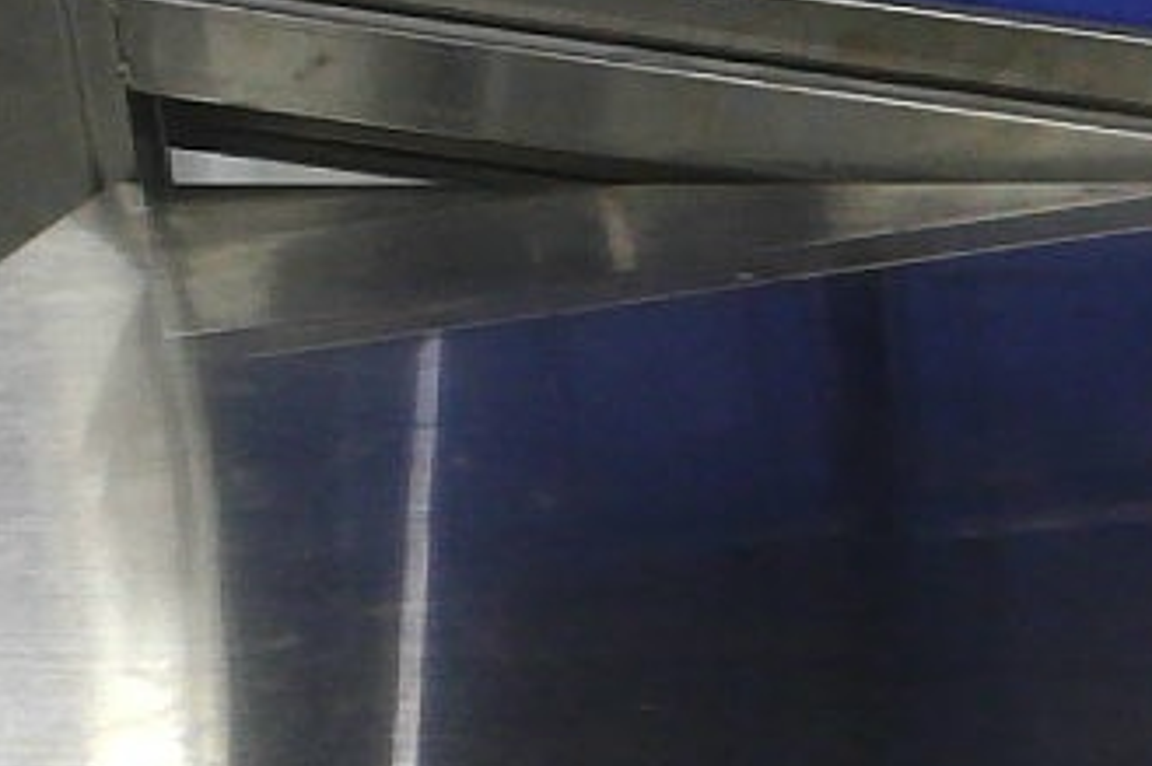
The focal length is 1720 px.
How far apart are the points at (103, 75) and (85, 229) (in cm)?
6.3
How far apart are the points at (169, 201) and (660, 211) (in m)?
0.213
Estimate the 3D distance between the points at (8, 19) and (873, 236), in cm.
35.0
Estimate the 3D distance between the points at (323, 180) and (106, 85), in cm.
10.2
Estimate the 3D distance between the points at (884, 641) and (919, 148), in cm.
36.0
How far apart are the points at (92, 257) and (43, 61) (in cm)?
8.0
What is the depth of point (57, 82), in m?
0.680
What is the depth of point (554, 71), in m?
0.690
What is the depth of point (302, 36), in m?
0.683
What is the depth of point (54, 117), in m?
0.685
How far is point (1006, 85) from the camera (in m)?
0.714
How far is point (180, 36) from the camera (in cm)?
67.9
